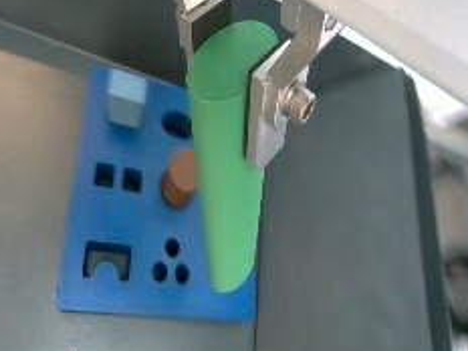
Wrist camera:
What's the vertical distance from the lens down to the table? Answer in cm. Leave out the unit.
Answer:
42.8
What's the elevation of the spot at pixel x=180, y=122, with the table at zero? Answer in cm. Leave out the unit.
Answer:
3.0
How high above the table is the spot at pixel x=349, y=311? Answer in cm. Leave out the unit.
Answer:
9.9
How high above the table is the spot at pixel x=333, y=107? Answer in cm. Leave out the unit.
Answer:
8.8
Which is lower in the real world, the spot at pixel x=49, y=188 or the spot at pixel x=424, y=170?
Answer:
spot at pixel x=49, y=188
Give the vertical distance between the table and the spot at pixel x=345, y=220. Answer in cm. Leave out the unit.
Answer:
9.7
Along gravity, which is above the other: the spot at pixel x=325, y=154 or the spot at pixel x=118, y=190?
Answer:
spot at pixel x=325, y=154
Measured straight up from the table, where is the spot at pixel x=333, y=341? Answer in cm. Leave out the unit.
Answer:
8.5
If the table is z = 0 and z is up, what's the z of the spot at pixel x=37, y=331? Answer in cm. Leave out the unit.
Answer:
0.0
